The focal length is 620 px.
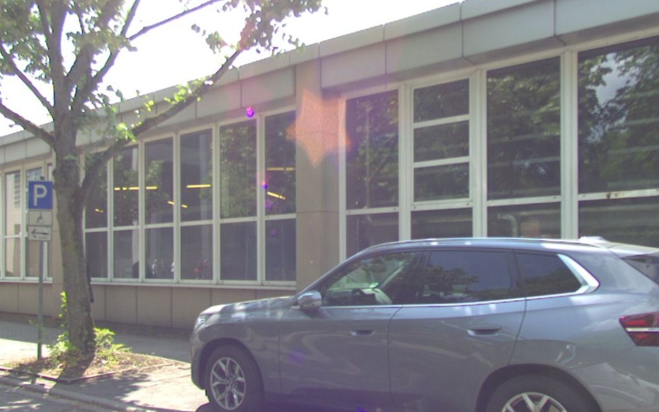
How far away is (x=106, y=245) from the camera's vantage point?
13.8 metres

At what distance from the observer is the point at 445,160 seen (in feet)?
30.5

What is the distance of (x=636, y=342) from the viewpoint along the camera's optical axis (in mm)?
4032

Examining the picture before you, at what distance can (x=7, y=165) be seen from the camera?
16.2 m

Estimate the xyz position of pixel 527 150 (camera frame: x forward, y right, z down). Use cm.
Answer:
(905, 272, -72)

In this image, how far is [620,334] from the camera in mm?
4074

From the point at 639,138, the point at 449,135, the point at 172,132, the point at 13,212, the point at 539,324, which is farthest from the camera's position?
the point at 13,212

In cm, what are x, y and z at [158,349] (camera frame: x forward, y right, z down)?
(1059, -301, 244)

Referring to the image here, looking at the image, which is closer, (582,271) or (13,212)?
(582,271)

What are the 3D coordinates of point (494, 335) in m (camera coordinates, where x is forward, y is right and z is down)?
(4.43, 1.15, 0.89)

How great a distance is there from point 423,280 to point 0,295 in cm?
1553

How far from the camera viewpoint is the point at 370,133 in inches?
412

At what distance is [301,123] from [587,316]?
6.72 m

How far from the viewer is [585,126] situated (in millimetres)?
8243

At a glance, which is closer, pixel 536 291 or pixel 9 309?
pixel 536 291

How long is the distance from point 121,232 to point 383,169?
6861 millimetres

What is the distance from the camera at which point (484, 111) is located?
9018 mm

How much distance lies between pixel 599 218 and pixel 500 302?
4582 mm

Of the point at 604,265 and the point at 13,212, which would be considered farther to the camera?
the point at 13,212

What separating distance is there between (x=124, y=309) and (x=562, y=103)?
31.2 ft

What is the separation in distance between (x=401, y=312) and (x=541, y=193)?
14.3 feet

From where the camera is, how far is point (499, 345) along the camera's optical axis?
4405 mm

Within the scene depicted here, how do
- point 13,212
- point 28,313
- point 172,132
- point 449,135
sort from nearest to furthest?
point 449,135
point 172,132
point 28,313
point 13,212
